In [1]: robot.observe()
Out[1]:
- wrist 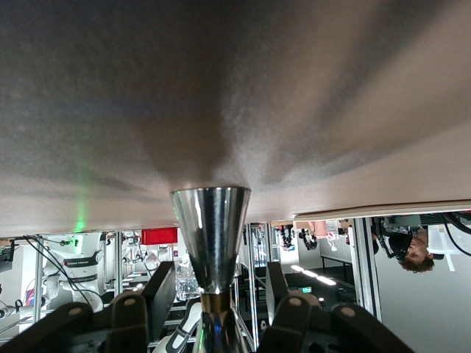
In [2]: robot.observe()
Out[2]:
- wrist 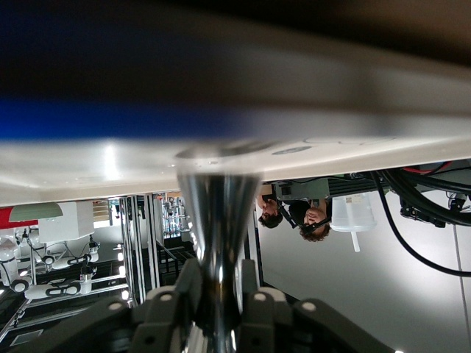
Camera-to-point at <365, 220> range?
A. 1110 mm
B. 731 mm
B
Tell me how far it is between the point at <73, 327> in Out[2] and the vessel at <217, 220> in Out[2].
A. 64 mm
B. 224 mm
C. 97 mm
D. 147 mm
A
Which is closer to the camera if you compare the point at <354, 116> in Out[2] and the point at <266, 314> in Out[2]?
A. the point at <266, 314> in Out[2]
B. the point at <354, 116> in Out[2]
B
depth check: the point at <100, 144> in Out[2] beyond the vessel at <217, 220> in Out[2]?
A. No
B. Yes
A
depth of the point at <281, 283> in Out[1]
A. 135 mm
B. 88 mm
A
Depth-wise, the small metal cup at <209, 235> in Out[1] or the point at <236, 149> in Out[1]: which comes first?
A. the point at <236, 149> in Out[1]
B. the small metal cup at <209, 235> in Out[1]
A
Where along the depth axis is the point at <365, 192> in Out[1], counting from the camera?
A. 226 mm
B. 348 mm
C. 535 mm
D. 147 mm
A
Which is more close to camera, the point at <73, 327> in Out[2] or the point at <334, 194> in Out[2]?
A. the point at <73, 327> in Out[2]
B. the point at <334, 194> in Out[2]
A
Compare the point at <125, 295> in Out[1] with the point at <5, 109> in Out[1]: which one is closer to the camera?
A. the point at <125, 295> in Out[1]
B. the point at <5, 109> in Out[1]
B
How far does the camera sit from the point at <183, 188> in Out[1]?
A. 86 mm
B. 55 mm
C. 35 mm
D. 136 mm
D
